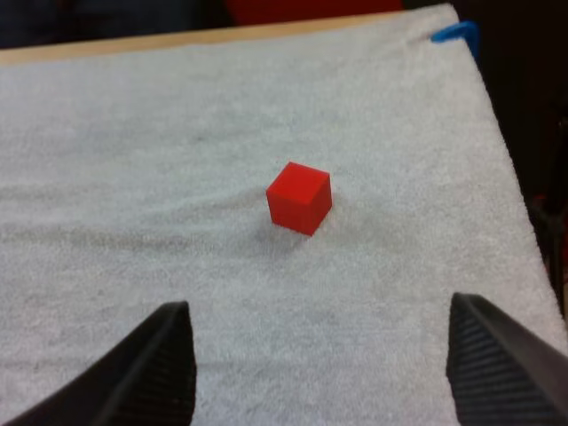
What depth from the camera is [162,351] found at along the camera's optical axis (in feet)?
0.33

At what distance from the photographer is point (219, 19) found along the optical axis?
86.6cm

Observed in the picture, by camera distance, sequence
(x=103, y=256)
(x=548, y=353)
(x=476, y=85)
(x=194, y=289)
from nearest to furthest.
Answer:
(x=548, y=353) < (x=194, y=289) < (x=103, y=256) < (x=476, y=85)

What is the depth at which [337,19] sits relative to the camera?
688 millimetres

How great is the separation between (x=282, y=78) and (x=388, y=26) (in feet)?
0.51

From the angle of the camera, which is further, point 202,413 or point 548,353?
point 202,413

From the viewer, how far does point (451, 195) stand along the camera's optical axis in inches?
18.30

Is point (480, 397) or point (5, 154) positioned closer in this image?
point (480, 397)

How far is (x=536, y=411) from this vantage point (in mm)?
83

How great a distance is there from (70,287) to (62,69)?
36.4cm

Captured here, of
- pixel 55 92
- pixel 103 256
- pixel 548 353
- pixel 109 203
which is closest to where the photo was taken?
pixel 548 353

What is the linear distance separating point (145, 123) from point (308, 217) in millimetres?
251

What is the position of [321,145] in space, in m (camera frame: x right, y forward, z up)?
(0.031, 0.532, 0.075)

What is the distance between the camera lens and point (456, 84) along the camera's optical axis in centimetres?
57.4

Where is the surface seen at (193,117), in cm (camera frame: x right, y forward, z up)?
(-10.4, 58.6, 11.2)

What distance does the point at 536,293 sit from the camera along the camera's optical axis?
1.279ft

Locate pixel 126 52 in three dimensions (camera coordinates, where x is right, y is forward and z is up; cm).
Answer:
(-21.0, 69.6, 21.6)

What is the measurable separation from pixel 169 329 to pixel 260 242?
1.136 ft

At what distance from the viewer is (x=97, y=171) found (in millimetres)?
540

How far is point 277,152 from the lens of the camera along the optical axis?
20.92 inches

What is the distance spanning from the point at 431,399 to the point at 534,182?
2.398 feet

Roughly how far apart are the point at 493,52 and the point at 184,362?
0.86 meters

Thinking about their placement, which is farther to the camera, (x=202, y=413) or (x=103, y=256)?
(x=103, y=256)
